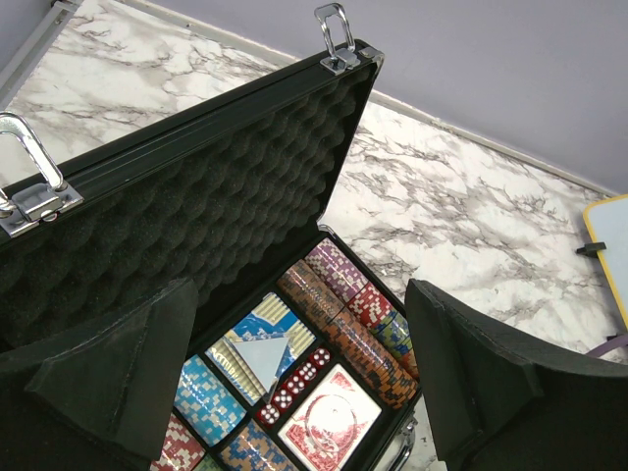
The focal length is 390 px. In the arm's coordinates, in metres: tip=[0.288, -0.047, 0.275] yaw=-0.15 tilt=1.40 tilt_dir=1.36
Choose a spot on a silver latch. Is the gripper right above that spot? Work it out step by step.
Silver latch: at (37, 203)
Spot straight below the gripper: (216, 380)
Gap right in the image: about -0.100 m
Gap up in the image: about 0.025 m
Image right, in the arm's axes = (cos(yaw), sin(yaw)) = (cos(-0.15), sin(-0.15)) = (0.989, -0.149)
Image up, in the arm's axes = (-sin(yaw), cos(yaw)) = (0.149, 0.989)
Move = gap right * image right + gap up * image up = -0.100 * (0.989, -0.149) + 0.025 * (0.149, 0.989) = (-0.095, 0.040) m
Target = tip + move = (0.288, -0.047) + (-0.095, 0.040) = (0.193, -0.007) m
Distance to move = sqrt((-0.095)^2 + 0.040^2) = 0.103 m
Lined up (within 0.02 m)? 0.103 >= 0.02, so no
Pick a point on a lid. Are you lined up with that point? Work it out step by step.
Lid: at (192, 195)
Spot straight below the gripper: (216, 380)
Gap right in the image: about -0.046 m
Gap up in the image: about 0.084 m
Image right, in the arm's axes = (cos(yaw), sin(yaw)) = (cos(-0.15), sin(-0.15)) = (0.989, -0.149)
Image up, in the arm's axes = (-sin(yaw), cos(yaw)) = (0.149, 0.989)
Move = gap right * image right + gap up * image up = -0.046 * (0.989, -0.149) + 0.084 * (0.149, 0.989) = (-0.033, 0.090) m
Target = tip + move = (0.288, -0.047) + (-0.033, 0.090) = (0.255, 0.043) m
Distance to move = sqrt((-0.033)^2 + 0.090^2) = 0.096 m
Lined up (within 0.02 m)? 0.096 >= 0.02, so no
